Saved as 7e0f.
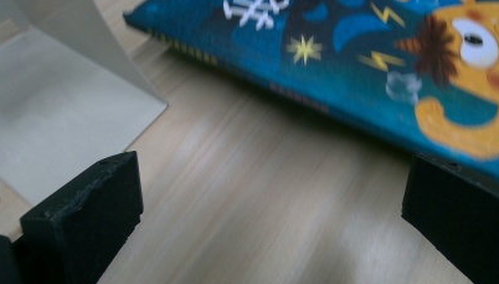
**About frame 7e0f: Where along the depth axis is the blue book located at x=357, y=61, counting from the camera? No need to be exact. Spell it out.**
one hundred twenty-nine millimetres

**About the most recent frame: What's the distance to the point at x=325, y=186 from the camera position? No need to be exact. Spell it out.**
one hundred forty millimetres

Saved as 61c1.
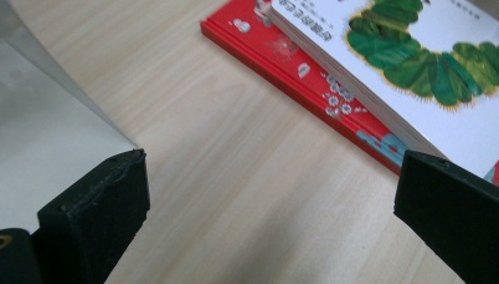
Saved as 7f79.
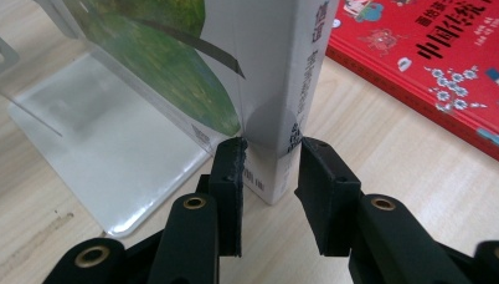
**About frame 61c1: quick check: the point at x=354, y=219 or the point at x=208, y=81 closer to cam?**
the point at x=354, y=219

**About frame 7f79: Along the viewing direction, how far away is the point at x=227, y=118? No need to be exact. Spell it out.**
ninety-eight millimetres

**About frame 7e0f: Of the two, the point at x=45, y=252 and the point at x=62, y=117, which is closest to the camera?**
the point at x=45, y=252

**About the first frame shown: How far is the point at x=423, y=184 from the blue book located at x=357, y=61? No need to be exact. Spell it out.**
seventy-one millimetres

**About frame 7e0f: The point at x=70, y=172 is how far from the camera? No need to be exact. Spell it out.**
one hundred forty-three millimetres

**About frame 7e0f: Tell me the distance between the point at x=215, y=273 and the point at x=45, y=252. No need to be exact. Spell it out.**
eighty-one millimetres

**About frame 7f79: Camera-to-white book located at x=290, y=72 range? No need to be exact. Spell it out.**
sixty-three millimetres

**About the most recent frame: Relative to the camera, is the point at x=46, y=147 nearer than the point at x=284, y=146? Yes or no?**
no

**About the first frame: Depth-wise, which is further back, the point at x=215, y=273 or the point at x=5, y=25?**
the point at x=5, y=25

